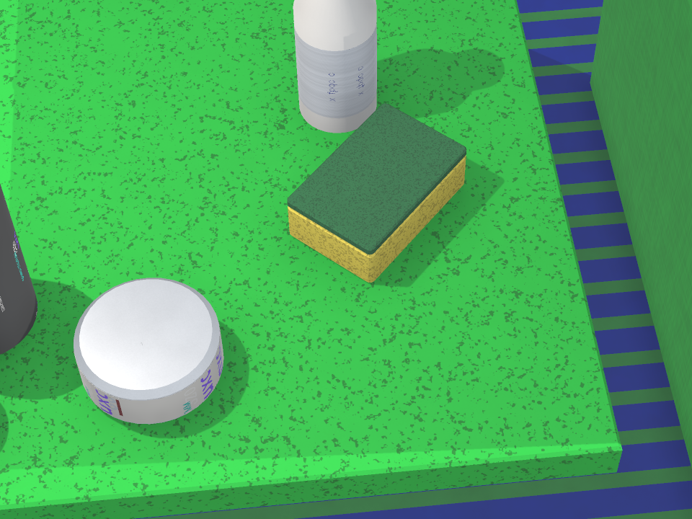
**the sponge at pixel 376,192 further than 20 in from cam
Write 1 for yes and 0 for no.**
1

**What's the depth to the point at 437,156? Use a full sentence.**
The depth at the point at 437,156 is 37.2 in.

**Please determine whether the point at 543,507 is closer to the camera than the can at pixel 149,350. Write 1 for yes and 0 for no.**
0

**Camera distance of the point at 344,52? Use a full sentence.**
The point at 344,52 is at a depth of 37.2 in.

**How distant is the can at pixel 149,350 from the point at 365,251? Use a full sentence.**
The distance separating the point at 365,251 and the can at pixel 149,350 is roughly 5.6 in.

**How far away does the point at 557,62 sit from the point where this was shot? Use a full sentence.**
Along the camera's viewing axis, the point at 557,62 is 79.0 in out.

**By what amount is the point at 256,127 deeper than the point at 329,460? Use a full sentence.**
Relative to the point at 329,460, the point at 256,127 is further back by 6.0 in.

